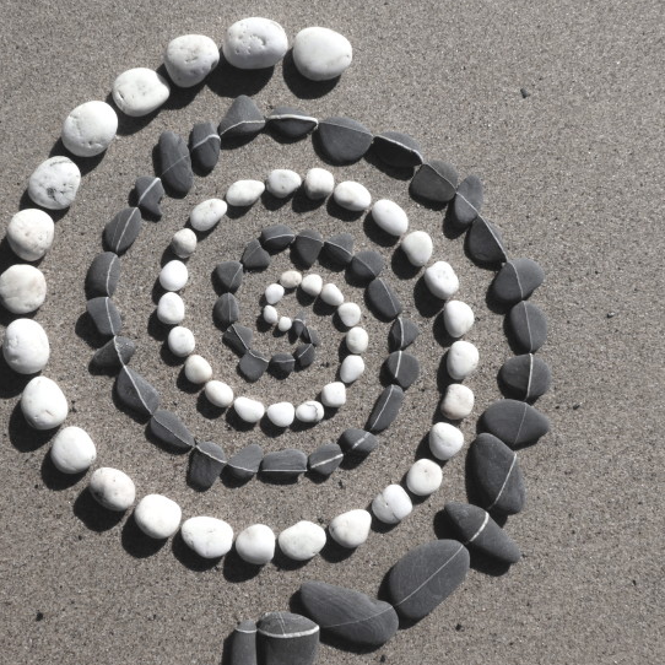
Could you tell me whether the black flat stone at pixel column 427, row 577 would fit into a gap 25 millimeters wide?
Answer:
nope
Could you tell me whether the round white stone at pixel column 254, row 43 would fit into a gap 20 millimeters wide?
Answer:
nope
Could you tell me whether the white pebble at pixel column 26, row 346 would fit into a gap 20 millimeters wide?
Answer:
nope
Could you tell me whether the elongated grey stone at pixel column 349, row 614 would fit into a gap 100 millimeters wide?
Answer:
yep
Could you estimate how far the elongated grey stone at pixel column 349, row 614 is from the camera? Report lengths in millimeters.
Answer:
The camera is separated from the elongated grey stone at pixel column 349, row 614 by 710 millimeters.
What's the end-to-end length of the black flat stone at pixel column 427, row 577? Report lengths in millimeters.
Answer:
Measured along its longest side, the black flat stone at pixel column 427, row 577 is about 75 millimeters.
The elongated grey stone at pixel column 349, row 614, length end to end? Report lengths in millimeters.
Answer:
The longest side of the elongated grey stone at pixel column 349, row 614 is approximately 82 millimeters.
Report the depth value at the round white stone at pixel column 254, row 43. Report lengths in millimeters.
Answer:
Looking through the camera, the round white stone at pixel column 254, row 43 is about 744 millimeters away.
